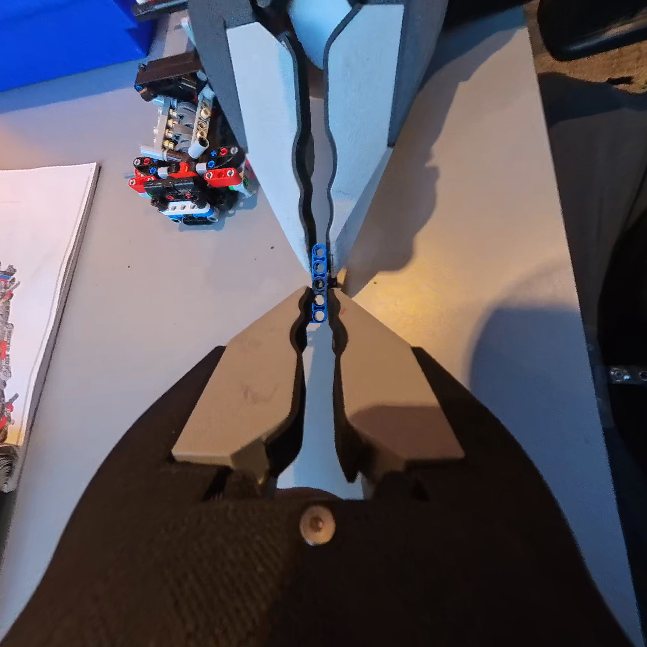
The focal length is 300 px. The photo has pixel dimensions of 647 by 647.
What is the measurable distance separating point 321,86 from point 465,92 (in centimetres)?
9.6

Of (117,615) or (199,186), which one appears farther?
(199,186)

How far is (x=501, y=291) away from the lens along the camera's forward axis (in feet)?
0.533

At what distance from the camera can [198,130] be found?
0.189m

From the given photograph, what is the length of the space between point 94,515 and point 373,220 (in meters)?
0.182

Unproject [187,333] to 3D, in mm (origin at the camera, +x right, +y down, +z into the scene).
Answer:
(-96, 6, 208)

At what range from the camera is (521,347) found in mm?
156

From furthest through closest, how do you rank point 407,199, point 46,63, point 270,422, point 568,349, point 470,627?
point 46,63 > point 407,199 > point 568,349 > point 270,422 > point 470,627

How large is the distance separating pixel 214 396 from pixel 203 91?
0.211m

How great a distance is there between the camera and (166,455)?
6.5cm

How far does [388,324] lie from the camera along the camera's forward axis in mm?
175

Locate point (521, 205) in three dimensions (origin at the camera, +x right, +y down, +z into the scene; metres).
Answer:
(0.111, -0.067, 0.167)

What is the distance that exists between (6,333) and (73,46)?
262 millimetres

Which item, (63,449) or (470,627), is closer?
(470,627)

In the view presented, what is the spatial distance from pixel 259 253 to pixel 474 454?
177mm

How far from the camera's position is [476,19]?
0.624ft

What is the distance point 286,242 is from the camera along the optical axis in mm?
201

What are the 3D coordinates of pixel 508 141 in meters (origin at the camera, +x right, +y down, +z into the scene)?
(0.109, -0.108, 0.174)

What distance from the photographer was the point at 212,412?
0.242ft

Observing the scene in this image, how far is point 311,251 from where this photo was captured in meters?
0.149

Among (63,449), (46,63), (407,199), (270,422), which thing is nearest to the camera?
(270,422)

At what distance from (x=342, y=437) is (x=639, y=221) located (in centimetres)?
30.9

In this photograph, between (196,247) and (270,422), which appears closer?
(270,422)
